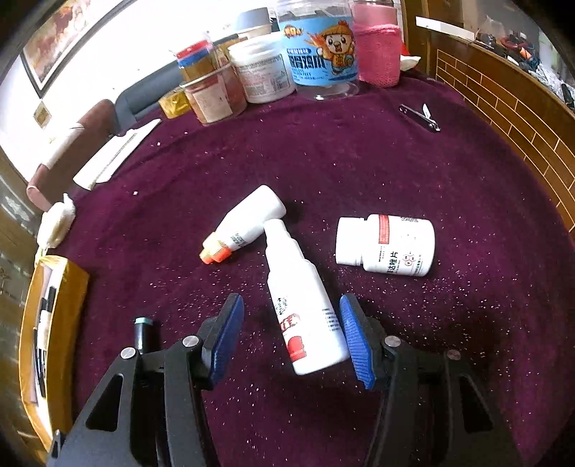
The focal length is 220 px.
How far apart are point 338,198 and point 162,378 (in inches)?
6.39

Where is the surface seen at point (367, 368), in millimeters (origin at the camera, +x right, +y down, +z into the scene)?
(29, 46, 69)

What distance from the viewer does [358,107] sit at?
232 mm

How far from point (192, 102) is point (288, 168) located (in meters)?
0.205

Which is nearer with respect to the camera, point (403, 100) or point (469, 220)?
point (469, 220)

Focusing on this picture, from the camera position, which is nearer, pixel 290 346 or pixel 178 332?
pixel 290 346

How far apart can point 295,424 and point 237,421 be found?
0.121 feet

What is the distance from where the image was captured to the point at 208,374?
2.51 inches

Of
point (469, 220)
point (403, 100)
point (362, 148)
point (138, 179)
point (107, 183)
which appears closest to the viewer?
point (469, 220)

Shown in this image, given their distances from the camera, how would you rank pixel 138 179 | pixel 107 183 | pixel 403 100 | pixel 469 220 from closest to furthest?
pixel 469 220 < pixel 403 100 < pixel 138 179 < pixel 107 183

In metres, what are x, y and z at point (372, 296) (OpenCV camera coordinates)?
(0.052, 0.033, 0.127)

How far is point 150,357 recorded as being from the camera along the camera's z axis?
0.218 ft

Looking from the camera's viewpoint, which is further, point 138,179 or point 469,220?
point 138,179

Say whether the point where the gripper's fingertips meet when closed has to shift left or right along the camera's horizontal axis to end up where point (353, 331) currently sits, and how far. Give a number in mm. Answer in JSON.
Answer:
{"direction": "right", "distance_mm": 28}

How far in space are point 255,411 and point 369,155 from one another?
0.224 metres

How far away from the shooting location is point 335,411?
97 mm

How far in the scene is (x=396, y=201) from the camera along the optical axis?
156 millimetres

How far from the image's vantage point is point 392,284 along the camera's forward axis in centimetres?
12.7

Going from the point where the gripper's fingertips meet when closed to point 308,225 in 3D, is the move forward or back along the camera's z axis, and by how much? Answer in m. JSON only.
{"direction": "forward", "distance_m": 0.033}

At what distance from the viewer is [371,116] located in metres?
0.218

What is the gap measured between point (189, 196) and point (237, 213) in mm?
98

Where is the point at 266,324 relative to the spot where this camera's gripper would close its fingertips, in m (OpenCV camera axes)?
(-0.016, 0.015, 0.003)

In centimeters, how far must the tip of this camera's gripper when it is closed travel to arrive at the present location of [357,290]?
4.2

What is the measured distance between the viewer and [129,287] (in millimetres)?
172

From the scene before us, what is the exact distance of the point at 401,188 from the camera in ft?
0.527

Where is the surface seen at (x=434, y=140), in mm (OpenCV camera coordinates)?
(156, -109, 180)

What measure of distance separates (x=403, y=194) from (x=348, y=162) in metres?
0.059
